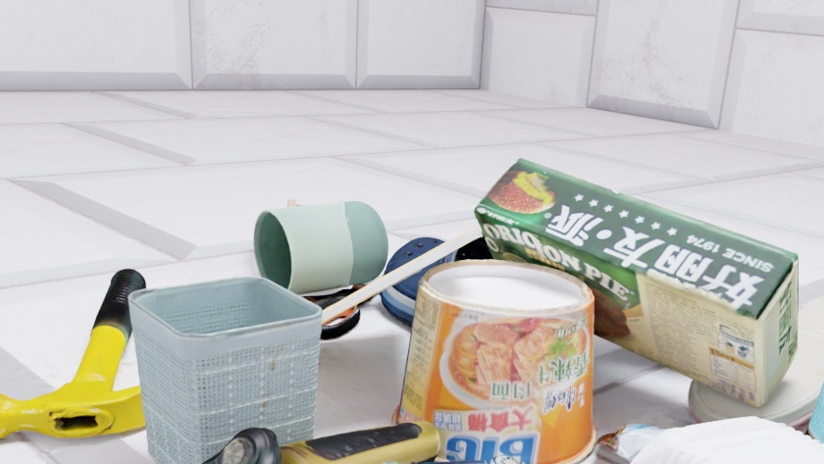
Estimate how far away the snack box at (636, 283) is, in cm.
66.9
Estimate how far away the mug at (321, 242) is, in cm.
86.4
